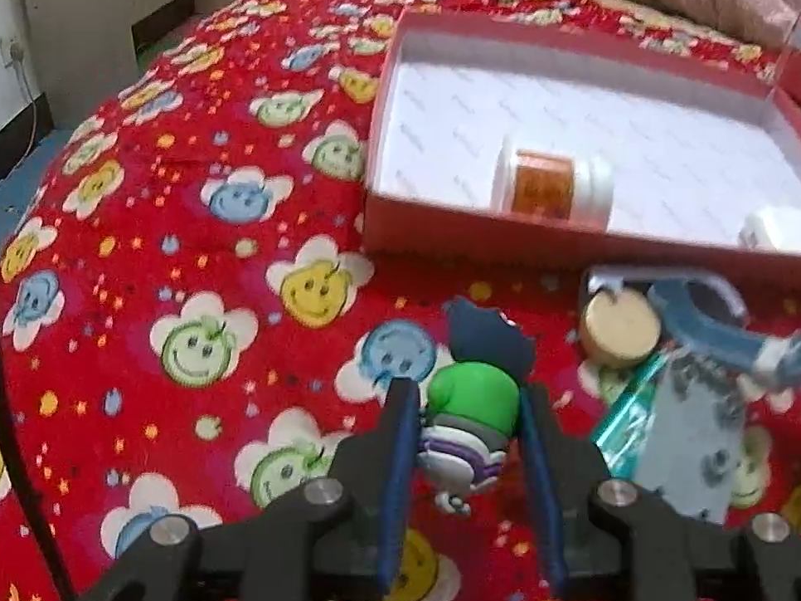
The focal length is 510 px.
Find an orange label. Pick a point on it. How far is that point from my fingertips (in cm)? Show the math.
Where the fingertips would meet: pixel (461, 398), depth ~ 13.1 cm
Orange label: pixel (546, 178), depth ~ 18.7 cm
Ahead = object depth - fingertip depth = 18.7 - 13.1 = 5.6 cm
Right of the fingertips ~ 3.2 cm
Down from the fingertips ~ -6.7 cm
Distance = sqrt(ahead**2 + right**2 + down**2) = sqrt(5.6**2 + 3.2**2 + (-6.7)**2) = 9.3 cm
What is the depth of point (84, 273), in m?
0.172
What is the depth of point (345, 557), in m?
0.066
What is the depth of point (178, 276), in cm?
18.1
